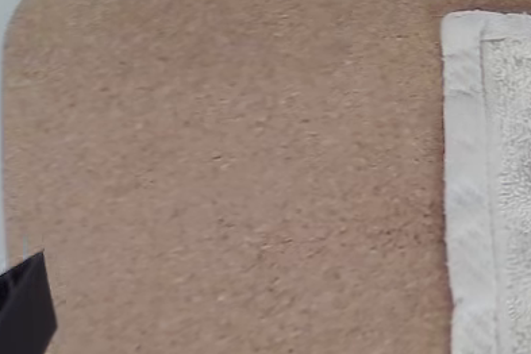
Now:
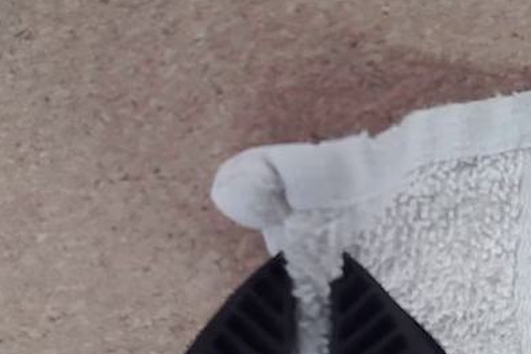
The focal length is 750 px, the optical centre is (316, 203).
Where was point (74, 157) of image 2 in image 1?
[373, 24]
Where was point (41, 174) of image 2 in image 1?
[353, 31]
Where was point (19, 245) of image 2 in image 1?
[335, 65]
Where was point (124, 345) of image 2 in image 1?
[393, 123]
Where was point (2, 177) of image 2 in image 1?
[328, 31]
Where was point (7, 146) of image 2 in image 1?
[333, 16]
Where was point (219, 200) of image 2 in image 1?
[450, 49]
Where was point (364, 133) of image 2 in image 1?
[520, 26]
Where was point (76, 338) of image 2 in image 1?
[363, 118]
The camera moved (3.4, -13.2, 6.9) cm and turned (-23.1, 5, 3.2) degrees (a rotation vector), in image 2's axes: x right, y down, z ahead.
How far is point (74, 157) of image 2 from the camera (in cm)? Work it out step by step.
Match in image 1: (373, 24)
Lens distortion: too large to triangulate
Estimated depth ≈ 11.6 cm
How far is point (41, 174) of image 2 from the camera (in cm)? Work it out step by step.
Match in image 1: (353, 31)
Lens distortion: too large to triangulate
Estimated depth ≈ 11.7 cm
